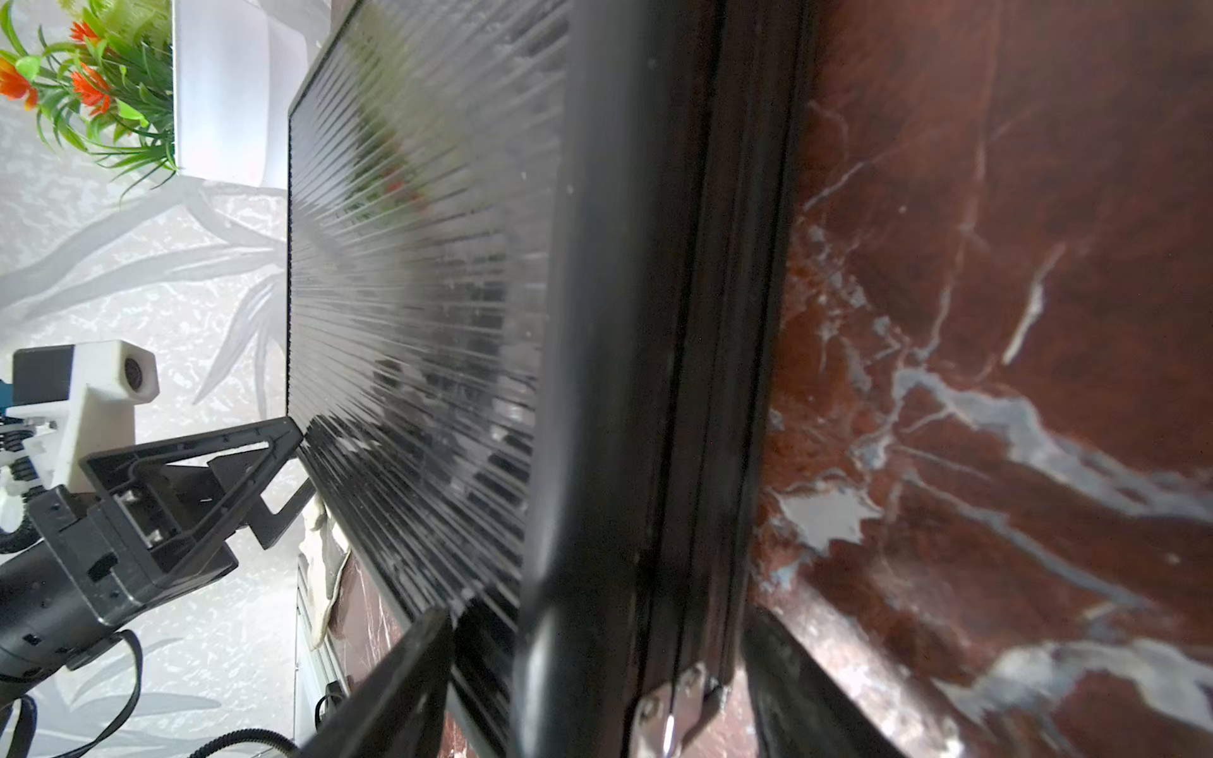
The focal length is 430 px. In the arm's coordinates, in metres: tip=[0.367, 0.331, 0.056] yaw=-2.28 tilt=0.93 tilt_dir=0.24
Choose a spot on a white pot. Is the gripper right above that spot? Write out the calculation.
White pot: pixel (237, 54)
Going straight down, the gripper lands at: (595, 624)
Offset right in the image ≈ -0.300 m
Offset up in the image ≈ 0.258 m
Image right, in the arm's axes = (cos(yaw), sin(yaw)) = (cos(-2.28), sin(-2.28)) = (-0.651, -0.759)
Image up, in the arm's axes = (-sin(yaw), cos(yaw)) = (0.759, -0.651)
Move = offset right · image right + offset up · image up = -0.300 · (-0.651, -0.759) + 0.258 · (0.759, -0.651) = (0.391, 0.060) m
New position = tip + move = (0.367, 0.331) + (0.391, 0.060) = (0.758, 0.391) m
Length of the move = √(0.391² + 0.060²) = 0.396 m
Lined up (within 0.02 m)? 0.396 ≥ 0.02, so no
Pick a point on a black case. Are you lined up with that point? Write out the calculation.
Black case: pixel (600, 193)
Going straight down, the gripper lands at: (595, 624)
Offset right in the image ≈ 0.023 m
Offset up in the image ≈ 0.076 m
Image right, in the arm's axes = (cos(yaw), sin(yaw)) = (cos(-2.28), sin(-2.28)) = (-0.651, -0.759)
Image up, in the arm's axes = (-sin(yaw), cos(yaw)) = (0.759, -0.651)
Move = offset right · image right + offset up · image up = 0.023 · (-0.651, -0.759) + 0.076 · (0.759, -0.651) = (0.043, -0.067) m
New position = tip + move = (0.367, 0.331) + (0.043, -0.067) = (0.410, 0.264) m
Length of the move = √(0.043² + (-0.067)²) = 0.080 m
Lined up (within 0.02 m)? 0.080 ≥ 0.02, so no
